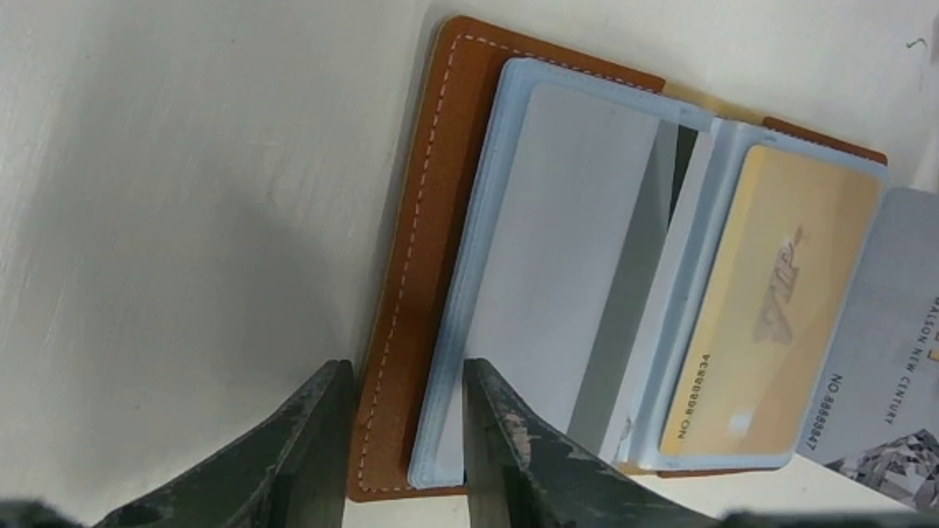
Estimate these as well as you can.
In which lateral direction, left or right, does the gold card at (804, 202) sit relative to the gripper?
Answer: Right.
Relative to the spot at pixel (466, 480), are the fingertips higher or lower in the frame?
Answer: Higher.
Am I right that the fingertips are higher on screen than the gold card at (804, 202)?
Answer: No.
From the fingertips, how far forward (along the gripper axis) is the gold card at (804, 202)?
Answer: 51 millimeters.
